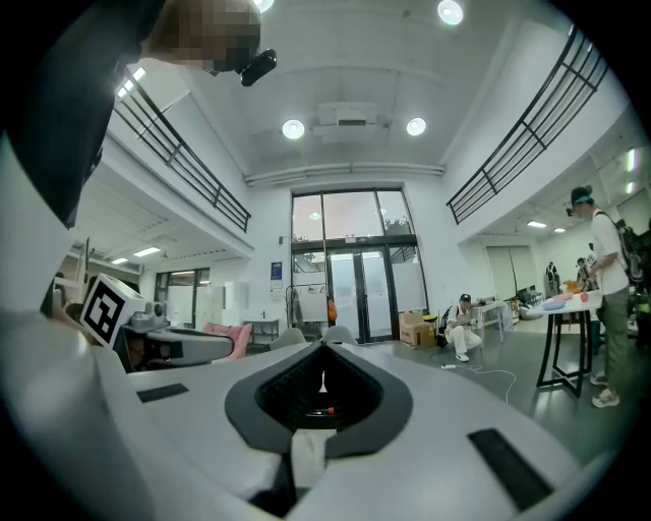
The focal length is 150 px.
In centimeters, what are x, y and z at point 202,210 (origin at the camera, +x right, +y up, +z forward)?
(-224.8, 100.1, 225.8)

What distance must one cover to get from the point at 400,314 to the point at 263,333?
333.4cm

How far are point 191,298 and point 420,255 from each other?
6926 millimetres

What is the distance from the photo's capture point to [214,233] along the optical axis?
2.64m

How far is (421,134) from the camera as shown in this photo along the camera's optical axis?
3.38 metres

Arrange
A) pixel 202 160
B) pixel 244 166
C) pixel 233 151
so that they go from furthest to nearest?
pixel 244 166, pixel 233 151, pixel 202 160

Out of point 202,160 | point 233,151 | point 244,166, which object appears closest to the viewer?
point 202,160

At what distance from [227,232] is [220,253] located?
110.9cm

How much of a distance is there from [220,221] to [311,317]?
3032 millimetres

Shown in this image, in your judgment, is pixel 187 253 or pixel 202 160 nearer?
pixel 202 160

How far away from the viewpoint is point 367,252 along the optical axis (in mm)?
4075

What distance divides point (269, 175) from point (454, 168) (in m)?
5.73

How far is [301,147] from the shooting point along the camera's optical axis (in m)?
3.80

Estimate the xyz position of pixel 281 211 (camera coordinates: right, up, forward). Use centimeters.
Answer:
(-129.5, 155.3, 418.3)

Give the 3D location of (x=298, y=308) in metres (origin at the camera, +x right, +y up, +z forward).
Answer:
(-0.655, -1.048, 3.526)

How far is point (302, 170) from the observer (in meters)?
4.01

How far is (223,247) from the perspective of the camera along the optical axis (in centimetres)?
331.9

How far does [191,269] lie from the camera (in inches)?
156.22

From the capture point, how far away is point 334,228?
427.7 cm

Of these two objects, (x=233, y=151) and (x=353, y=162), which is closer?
(x=233, y=151)

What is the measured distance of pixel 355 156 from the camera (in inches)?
169.55

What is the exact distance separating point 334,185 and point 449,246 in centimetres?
391.3
